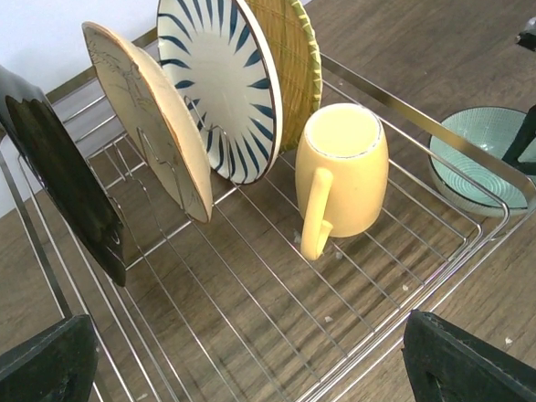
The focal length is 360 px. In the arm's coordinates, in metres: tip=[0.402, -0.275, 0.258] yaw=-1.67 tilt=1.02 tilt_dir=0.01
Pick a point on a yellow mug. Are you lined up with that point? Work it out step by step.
Yellow mug: pixel (341, 153)
Where the gripper would land if lowered straight down: (301, 401)
Offset right in the picture ~ 0.050 m
Offset up in the picture ~ 0.147 m
Picture right, in the arm's axes = (cos(yaw), sin(yaw)) = (cos(-1.67), sin(-1.67)) = (-0.099, -0.995)
Picture up, in the arm's axes = (-sin(yaw), cos(yaw)) = (0.995, -0.099)
Move = offset right * picture right + offset up * picture up = 0.050 * (-0.099, -0.995) + 0.147 * (0.995, -0.099) = (0.141, -0.064) m
Goal = tip + move = (0.402, -0.275) + (0.141, -0.064) = (0.543, -0.339) m
Distance to move = sqrt(0.141**2 + (-0.064)**2) = 0.155 m
Lined up (within 0.02 m)? 0.155 >= 0.02, so no
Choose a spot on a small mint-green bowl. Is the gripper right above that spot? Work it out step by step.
Small mint-green bowl: pixel (490, 128)
Where the gripper would land if lowered straight down: (301, 401)
Offset right in the picture ~ 0.207 m
Offset up in the picture ~ 0.226 m
Picture right, in the arm's axes = (cos(yaw), sin(yaw)) = (cos(-1.67), sin(-1.67)) = (-0.099, -0.995)
Picture up, in the arm's axes = (-sin(yaw), cos(yaw)) = (0.995, -0.099)
Move = offset right * picture right + offset up * picture up = 0.207 * (-0.099, -0.995) + 0.226 * (0.995, -0.099) = (0.204, -0.228) m
Goal = tip + move = (0.402, -0.275) + (0.204, -0.228) = (0.606, -0.503) m
Distance to move = sqrt(0.204**2 + (-0.228)**2) = 0.306 m
Lined up (within 0.02 m)? 0.306 >= 0.02, so no
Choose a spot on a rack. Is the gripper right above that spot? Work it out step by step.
Rack: pixel (226, 327)
Where the gripper would land if lowered straight down: (301, 401)
Offset right in the picture ~ -0.065 m
Offset up in the picture ~ 0.064 m
Picture right, in the arm's axes = (cos(yaw), sin(yaw)) = (cos(-1.67), sin(-1.67)) = (-0.099, -0.995)
Picture up, in the arm's axes = (-sin(yaw), cos(yaw)) = (0.995, -0.099)
Move = offset right * picture right + offset up * picture up = -0.065 * (-0.099, -0.995) + 0.064 * (0.995, -0.099) = (0.070, 0.058) m
Goal = tip + move = (0.402, -0.275) + (0.070, 0.058) = (0.472, -0.217) m
Distance to move = sqrt(0.070**2 + 0.058**2) = 0.091 m
Lined up (within 0.02 m)? 0.091 >= 0.02, so no
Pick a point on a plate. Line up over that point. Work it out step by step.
Plate: pixel (131, 89)
Where the gripper would land if lowered straight down: (301, 401)
Offset right in the picture ~ -0.137 m
Offset up in the picture ~ 0.266 m
Picture right, in the arm's axes = (cos(yaw), sin(yaw)) = (cos(-1.67), sin(-1.67)) = (-0.099, -0.995)
Picture up, in the arm's axes = (-sin(yaw), cos(yaw)) = (0.995, -0.099)
Move = offset right * picture right + offset up * picture up = -0.137 * (-0.099, -0.995) + 0.266 * (0.995, -0.099) = (0.278, 0.110) m
Goal = tip + move = (0.402, -0.275) + (0.278, 0.110) = (0.680, -0.165) m
Distance to move = sqrt(0.278**2 + 0.110**2) = 0.299 m
Already lined up (within 0.02 m)? 0.299 >= 0.02, so no
